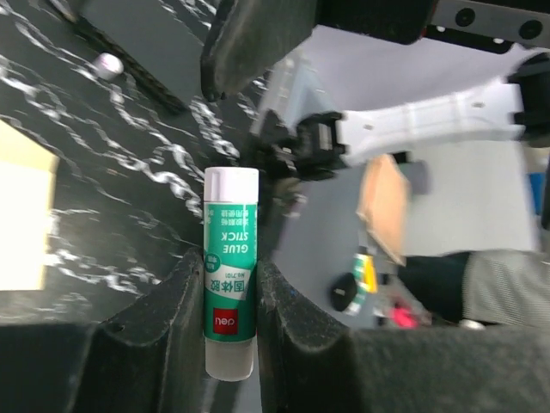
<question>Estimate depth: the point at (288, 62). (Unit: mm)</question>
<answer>728 millimetres</answer>
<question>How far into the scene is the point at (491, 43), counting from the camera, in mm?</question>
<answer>144 millimetres</answer>
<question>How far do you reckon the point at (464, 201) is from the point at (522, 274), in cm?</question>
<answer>166.0 centimetres</answer>
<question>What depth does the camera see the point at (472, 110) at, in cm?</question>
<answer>44.6 centimetres</answer>
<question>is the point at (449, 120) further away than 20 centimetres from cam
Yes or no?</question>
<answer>yes</answer>
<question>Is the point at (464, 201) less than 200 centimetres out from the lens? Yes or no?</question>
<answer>no</answer>
